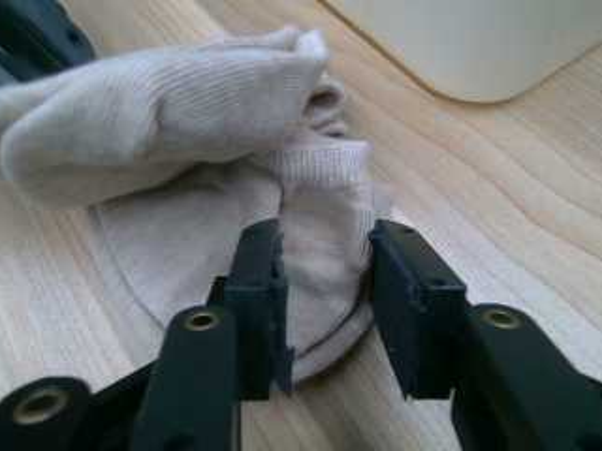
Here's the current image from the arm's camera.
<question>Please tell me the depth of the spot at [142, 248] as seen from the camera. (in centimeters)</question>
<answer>Estimated at 9.8 cm.</answer>
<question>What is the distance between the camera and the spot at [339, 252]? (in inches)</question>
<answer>Approximately 3.6 in.</answer>
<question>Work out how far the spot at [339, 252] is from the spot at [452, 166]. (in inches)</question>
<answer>roughly 2.5 in</answer>
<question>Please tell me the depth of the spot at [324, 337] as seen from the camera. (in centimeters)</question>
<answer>8.8 cm from the camera.</answer>
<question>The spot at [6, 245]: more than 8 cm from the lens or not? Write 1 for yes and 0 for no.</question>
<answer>1</answer>
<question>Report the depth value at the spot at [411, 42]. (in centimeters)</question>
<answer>The camera is 14.1 cm from the spot at [411, 42].</answer>
